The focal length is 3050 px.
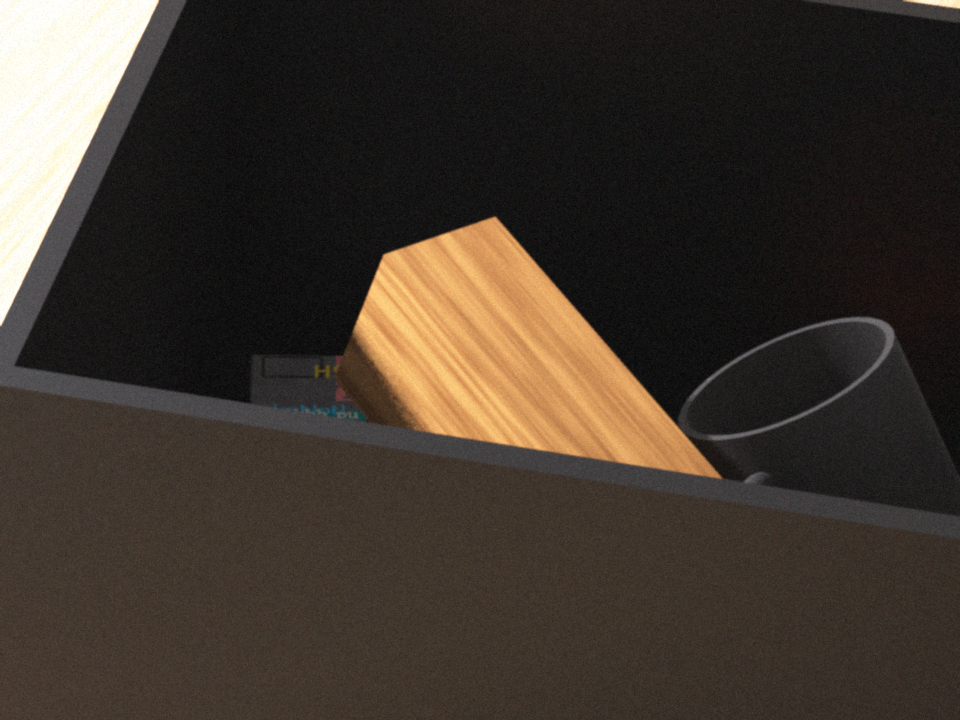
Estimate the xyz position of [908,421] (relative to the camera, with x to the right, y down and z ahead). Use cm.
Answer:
(14.8, 2.1, 105.8)

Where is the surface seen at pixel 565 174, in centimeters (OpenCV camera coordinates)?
(3.5, -7.5, 123.9)

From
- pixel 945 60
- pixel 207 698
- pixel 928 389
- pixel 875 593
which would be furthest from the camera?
pixel 928 389

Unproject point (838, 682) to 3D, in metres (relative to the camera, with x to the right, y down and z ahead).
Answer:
(0.116, 0.104, 0.986)

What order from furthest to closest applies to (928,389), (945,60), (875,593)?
1. (928,389)
2. (945,60)
3. (875,593)

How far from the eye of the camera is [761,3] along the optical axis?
3.842 ft

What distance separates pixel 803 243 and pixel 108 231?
0.308 meters

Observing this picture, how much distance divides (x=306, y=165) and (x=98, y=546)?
0.294 m

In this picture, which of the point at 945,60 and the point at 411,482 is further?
the point at 945,60

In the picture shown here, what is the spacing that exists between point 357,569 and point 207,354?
315 millimetres

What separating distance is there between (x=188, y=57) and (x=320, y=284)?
16.4 centimetres

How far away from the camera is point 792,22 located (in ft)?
3.851

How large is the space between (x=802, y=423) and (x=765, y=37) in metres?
0.203

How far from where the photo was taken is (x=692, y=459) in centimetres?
103.7

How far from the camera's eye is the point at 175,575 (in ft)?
3.312

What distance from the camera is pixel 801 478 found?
41.21 inches

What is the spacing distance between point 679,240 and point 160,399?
340 millimetres

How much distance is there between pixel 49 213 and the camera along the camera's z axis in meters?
1.401

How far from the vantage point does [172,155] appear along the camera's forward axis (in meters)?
1.163

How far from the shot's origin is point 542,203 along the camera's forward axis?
4.100 feet

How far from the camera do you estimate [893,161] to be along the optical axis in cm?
120.6

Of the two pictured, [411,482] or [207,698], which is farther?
[207,698]

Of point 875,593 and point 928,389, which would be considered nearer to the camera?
point 875,593
